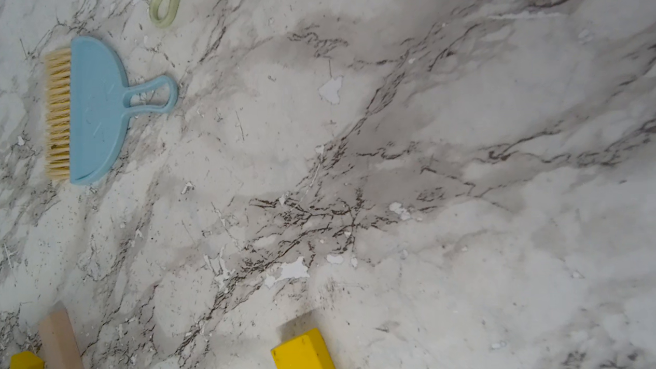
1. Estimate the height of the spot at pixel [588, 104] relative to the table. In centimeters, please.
0.0 cm
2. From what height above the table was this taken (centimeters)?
20.2 cm
